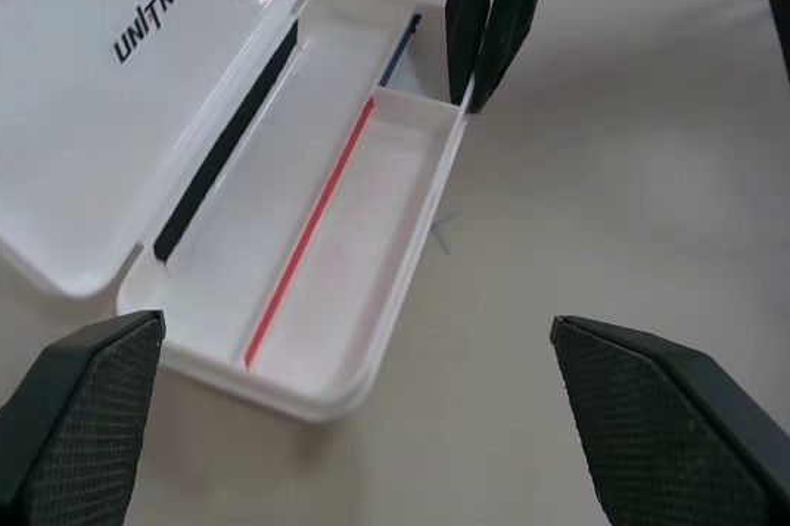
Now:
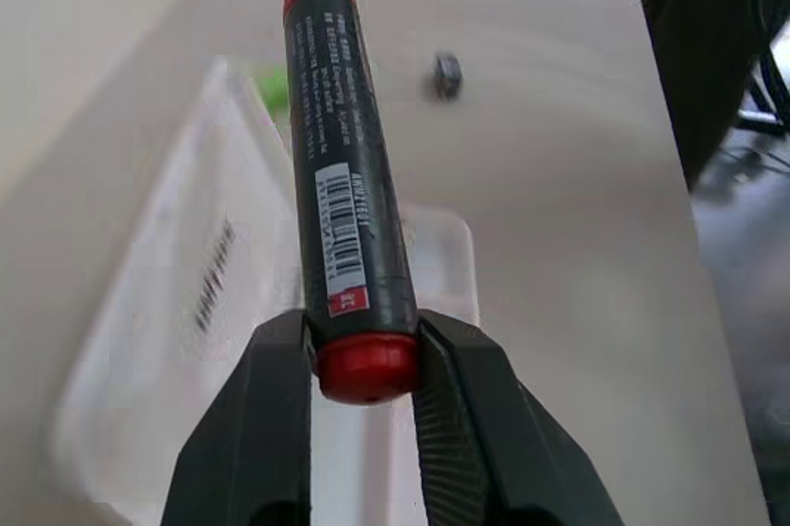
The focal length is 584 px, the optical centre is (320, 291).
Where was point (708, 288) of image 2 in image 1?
[781, 161]
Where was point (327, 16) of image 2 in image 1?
out of view
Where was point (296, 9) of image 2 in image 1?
out of view
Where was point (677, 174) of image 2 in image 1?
[749, 34]
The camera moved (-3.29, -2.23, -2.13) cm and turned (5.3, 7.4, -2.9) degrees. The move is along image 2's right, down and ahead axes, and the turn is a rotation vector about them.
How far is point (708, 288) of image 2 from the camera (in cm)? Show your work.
Same point in image 1: (781, 161)
Lens distortion: too large to triangulate
Depth by eye ≈ 31.1 cm
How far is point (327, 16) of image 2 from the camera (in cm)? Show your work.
Same point in image 1: out of view, so can't triangulate
Depth by eye ≈ 13.6 cm
